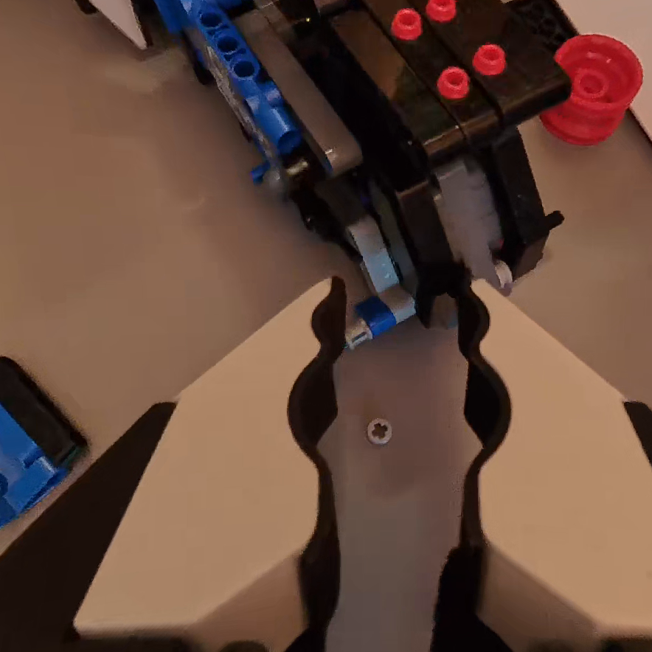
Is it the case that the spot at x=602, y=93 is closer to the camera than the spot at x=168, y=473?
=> Nope.
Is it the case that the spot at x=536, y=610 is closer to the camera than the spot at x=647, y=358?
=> Yep.
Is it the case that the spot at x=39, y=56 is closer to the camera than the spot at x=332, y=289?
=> Nope.
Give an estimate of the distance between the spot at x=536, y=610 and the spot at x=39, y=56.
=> 252 millimeters.
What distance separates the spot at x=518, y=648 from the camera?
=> 72 millimeters.
